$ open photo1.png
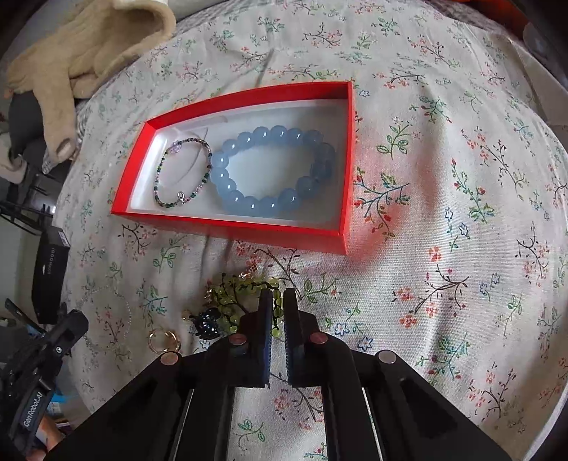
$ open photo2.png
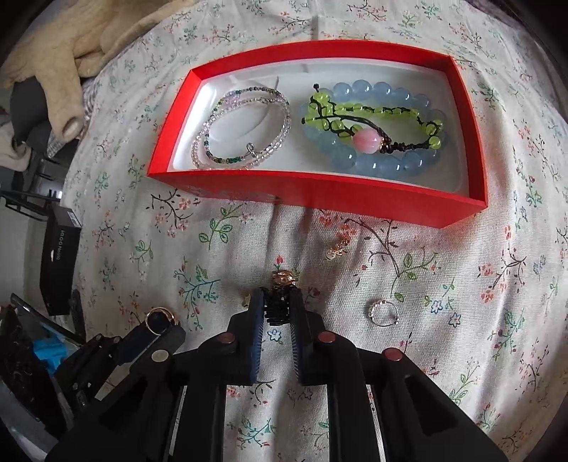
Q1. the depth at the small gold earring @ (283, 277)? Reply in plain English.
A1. Somewhere near 0.138 meters.

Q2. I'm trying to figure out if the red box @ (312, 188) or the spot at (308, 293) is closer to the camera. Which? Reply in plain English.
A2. The closer one is the red box @ (312, 188).

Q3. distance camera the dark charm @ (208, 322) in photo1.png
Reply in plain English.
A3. Roughly 0.145 meters from the viewpoint.

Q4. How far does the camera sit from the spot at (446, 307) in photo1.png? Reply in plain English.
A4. The spot at (446, 307) in photo1.png sits about 0.109 meters away.

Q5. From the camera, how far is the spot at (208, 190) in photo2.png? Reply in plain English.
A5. That's 0.136 meters.

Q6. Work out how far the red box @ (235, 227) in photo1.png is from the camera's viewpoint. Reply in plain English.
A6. Somewhere near 0.100 meters.

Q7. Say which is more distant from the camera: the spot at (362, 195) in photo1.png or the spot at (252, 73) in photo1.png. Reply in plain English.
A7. The spot at (252, 73) in photo1.png is the more distant one.

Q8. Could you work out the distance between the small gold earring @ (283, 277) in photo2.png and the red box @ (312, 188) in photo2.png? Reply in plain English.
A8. approx 0.066 meters

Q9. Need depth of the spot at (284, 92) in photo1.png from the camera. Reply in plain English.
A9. The camera is 0.121 meters from the spot at (284, 92) in photo1.png.

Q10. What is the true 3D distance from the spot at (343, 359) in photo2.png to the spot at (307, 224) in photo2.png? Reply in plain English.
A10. 0.088 meters or so.

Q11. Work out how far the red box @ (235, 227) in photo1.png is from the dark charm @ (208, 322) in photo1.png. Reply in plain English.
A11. Looks like 0.088 meters.

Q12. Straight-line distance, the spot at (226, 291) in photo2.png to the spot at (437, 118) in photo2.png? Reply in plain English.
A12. Close to 0.168 meters.

